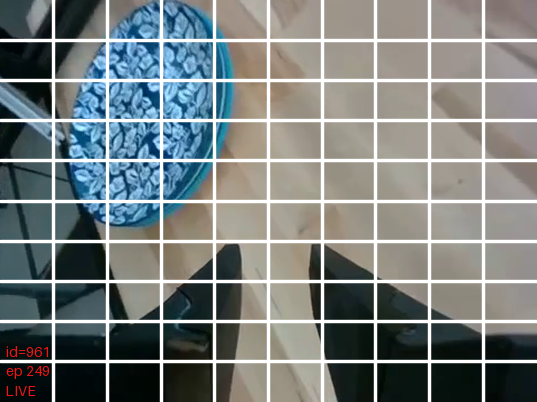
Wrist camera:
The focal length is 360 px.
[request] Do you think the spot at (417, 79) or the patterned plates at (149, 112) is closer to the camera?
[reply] The spot at (417, 79), it seems.
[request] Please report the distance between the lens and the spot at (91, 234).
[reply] 401 mm from the camera.
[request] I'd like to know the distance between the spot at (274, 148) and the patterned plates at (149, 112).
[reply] Roughly 134 mm.
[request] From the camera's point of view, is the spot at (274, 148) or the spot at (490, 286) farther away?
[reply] Looks like the spot at (274, 148).
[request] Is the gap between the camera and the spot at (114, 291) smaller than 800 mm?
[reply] yes
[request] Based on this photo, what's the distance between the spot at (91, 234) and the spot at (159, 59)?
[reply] Around 206 mm, point to point.
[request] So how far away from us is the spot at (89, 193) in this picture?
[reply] 356 mm, roughly.
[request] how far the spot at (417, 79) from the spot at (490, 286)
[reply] My estimate is 127 mm.
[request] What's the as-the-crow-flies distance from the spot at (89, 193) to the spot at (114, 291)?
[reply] About 102 mm apart.
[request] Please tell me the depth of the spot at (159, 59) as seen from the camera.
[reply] It's about 334 mm away.
